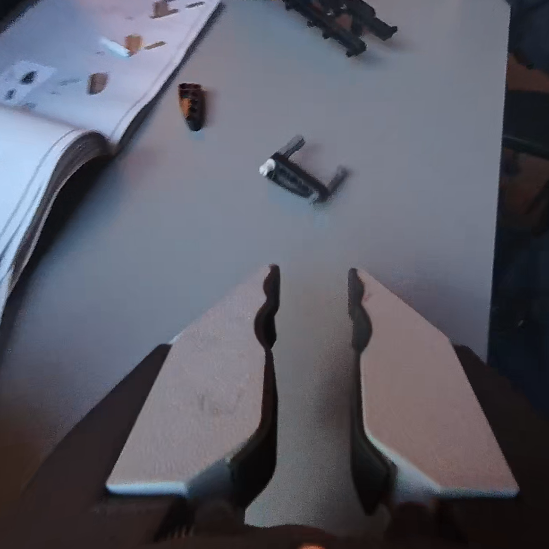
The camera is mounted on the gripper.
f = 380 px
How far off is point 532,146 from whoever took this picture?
381 millimetres.
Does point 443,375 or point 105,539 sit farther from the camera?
Point 443,375.
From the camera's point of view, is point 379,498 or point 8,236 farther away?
Point 8,236.
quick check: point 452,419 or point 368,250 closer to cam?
Point 452,419.
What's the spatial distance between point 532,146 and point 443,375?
411 millimetres.
